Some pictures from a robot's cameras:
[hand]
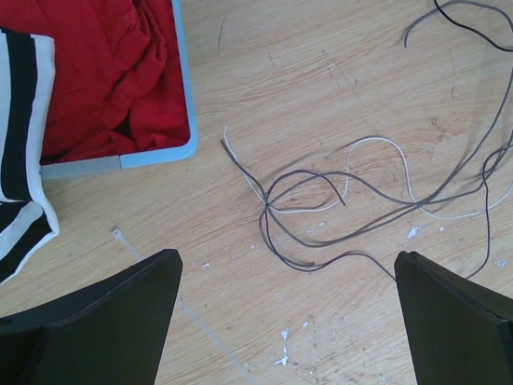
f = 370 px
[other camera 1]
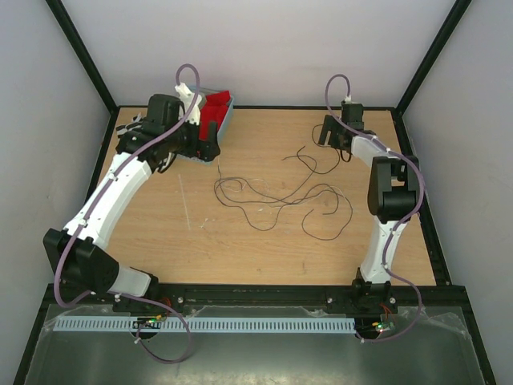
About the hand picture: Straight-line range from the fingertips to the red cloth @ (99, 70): 29.2 cm.
